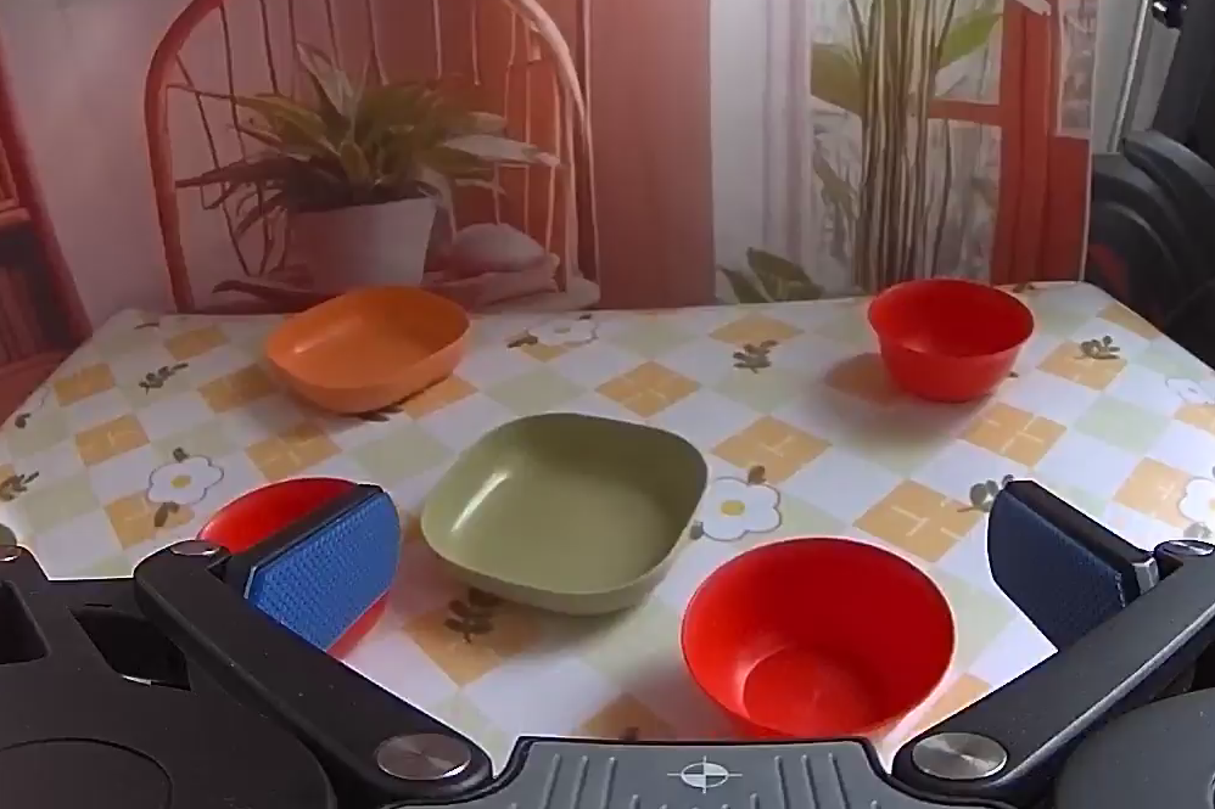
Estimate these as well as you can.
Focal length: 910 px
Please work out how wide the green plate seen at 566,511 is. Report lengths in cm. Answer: 14.6 cm
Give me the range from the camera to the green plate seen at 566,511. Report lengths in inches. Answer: 20.5 in
